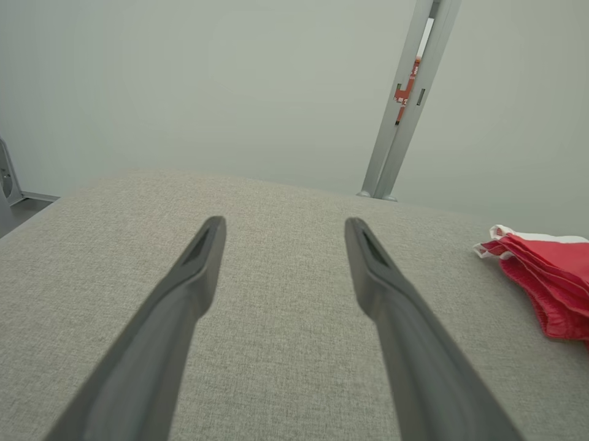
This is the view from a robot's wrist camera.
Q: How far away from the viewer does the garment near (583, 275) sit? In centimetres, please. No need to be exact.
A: 27 centimetres.
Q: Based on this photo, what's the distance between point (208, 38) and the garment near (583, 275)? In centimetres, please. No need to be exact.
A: 69 centimetres.
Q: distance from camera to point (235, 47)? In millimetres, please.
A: 608 millimetres.
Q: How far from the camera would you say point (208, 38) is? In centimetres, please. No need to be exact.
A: 60 centimetres.
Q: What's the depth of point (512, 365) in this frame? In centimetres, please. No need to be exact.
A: 24 centimetres.
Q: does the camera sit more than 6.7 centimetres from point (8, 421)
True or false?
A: True.
